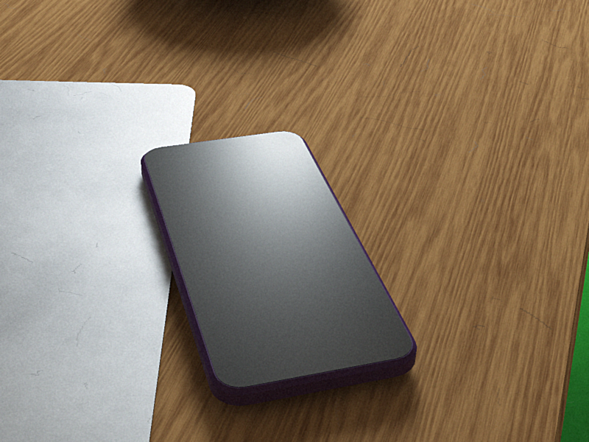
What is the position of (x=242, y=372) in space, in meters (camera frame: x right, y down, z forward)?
(-0.017, 0.050, 0.364)

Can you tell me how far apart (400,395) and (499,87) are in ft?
0.73

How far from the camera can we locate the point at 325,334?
1.247ft

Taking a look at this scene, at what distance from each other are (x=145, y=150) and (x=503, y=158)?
0.16 meters

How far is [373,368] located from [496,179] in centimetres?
14.3

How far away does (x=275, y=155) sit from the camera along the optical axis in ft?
1.54

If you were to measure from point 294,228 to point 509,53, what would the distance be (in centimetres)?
20.4

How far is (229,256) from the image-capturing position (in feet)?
1.35

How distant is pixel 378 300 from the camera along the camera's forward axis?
396 mm

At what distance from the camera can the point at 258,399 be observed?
361 mm

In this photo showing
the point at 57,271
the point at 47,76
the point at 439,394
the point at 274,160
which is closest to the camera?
the point at 439,394

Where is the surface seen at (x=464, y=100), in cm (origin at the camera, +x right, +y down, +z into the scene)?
(8.3, -5.8, 53.2)

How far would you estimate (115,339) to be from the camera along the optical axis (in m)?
0.39

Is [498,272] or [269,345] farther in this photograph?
[498,272]

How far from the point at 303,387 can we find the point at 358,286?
0.173 feet

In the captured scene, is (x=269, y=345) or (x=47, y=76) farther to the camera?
(x=47, y=76)

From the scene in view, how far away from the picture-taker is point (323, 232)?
42.7cm

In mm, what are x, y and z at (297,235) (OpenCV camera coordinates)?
(1, 6, 425)

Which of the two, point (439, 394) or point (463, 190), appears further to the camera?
point (463, 190)

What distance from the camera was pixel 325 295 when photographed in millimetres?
397

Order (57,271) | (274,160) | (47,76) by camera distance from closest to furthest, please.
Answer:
(57,271)
(274,160)
(47,76)

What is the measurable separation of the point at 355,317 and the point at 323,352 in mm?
21

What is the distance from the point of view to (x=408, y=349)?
1.232 ft
